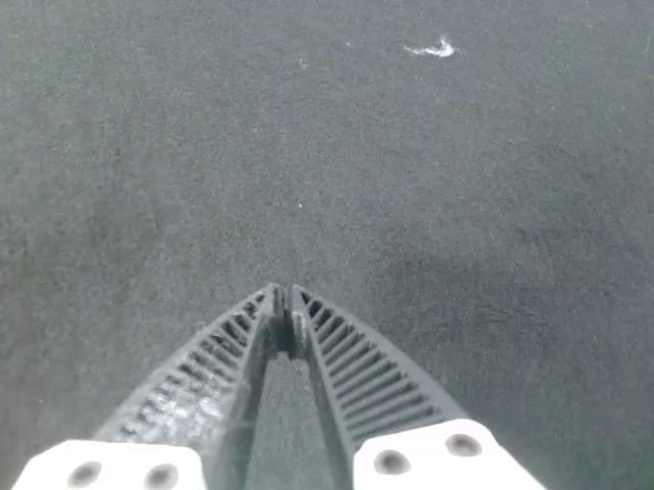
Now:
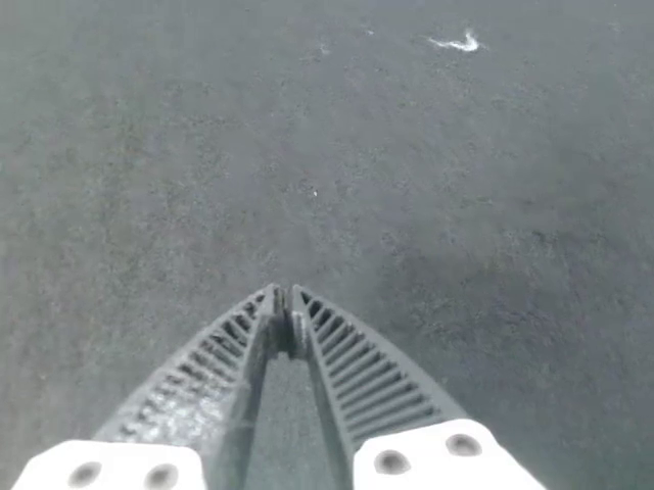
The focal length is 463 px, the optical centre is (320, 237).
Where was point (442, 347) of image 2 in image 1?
[432, 349]
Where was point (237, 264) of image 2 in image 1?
[226, 279]
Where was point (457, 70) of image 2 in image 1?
[433, 76]
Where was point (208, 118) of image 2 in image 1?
[193, 138]
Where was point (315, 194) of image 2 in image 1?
[300, 206]
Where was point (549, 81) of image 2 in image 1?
[524, 80]
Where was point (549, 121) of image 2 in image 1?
[526, 120]
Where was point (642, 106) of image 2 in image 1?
[617, 99]
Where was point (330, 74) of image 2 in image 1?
[309, 87]
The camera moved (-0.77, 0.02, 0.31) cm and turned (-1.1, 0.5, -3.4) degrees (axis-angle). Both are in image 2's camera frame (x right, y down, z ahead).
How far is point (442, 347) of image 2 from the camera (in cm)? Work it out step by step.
In image 1: (432, 349)
Lens distortion: small
Corrected for the turn = (432, 349) rotated by (1.1, -0.5, 3.4) degrees = (421, 346)
Disparity in x = 421 - 442 = -21 px
Pixels from centre = 421 - 320 = 101 px
Depth = (focal length * move right - pixels from centre * move ahead) / disparity = (463 * (-0.77) - 101 * 0.31) / (-21) = (-356.51 - 31.31) / (-21) = -387.82 / (-21) = 18.5 cm
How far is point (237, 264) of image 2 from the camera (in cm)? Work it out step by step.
In image 1: (226, 279)
Lens distortion: small
Corrected for the turn = (226, 279) rotated by (1.1, -0.5, 3.4) degrees = (220, 264)
Disparity in x = 220 - 237 = -17 px
Pixels from centre = 220 - 320 = -100 px
Depth = (focal length * move right - pixels from centre * move ahead) / disparity = (463 * (-0.77) - (-100) * 0.31) / (-17) = (-356.51 - (-31)) / (-17) = -325.51 / (-17) = 19.1 cm
